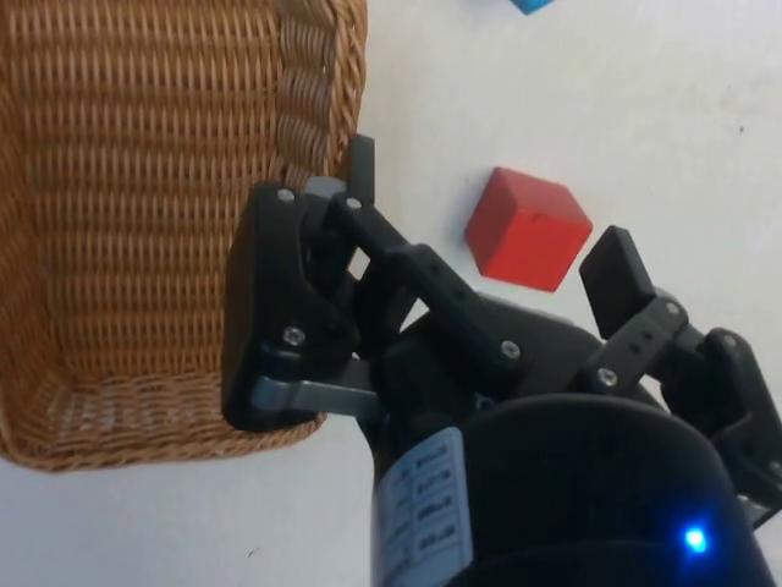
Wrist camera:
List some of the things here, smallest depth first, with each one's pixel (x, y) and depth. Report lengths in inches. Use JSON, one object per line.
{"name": "brown wicker basket", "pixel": [136, 135], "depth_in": 15.2}
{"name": "red cube", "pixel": [526, 230], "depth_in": 16.3}

